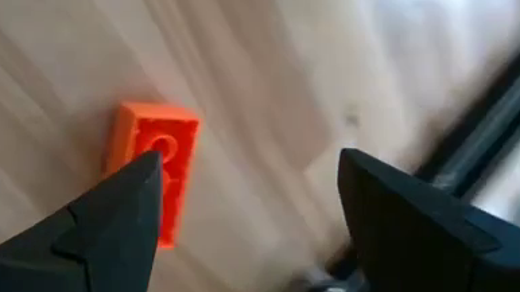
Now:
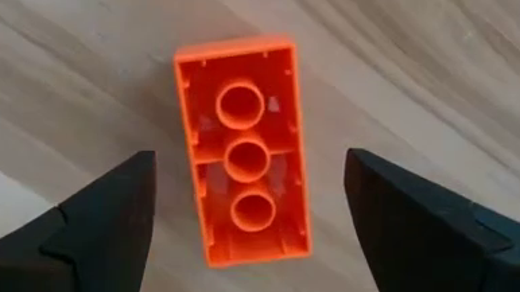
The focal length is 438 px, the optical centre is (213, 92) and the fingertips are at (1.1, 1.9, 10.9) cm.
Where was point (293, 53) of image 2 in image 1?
[198, 124]
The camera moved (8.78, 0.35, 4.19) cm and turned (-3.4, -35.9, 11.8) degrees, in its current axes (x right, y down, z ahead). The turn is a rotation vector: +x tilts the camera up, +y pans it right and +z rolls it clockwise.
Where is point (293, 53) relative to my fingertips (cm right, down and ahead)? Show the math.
Same point in image 1: (198, 124)
Lens distortion: small
Corrected for the turn = (198, 124) rotated by (3.4, 35.9, -11.8) degrees = (511, 71)
Shift in x = 511 - 293 = 218 px
Pixels from centre = 511 - 213 = 298 px
Depth = (focal length * move right - pixels from centre * move ahead) / shift = (438 * 8.78 - 298 * 4.19) / 218 = (3845.64 - 1248.62) / 218 = 2597.02 / 218 = 11.9 cm
Right of the camera = (x - centre x) * depth / focal length = (293 - 213) * 11.9 / 438 = 2.2 cm
Down from the camera = (y - centre y) * depth / focal length = (53 - 92) * 11.9 / 438 = -1.1 cm
Offset = (right, down, depth) - fingertips = (2.2, -1.1, 11.9) - (1.1, 1.9, 10.9) = (1.1, -3.0, 1.0) cm
Between the fingers? no
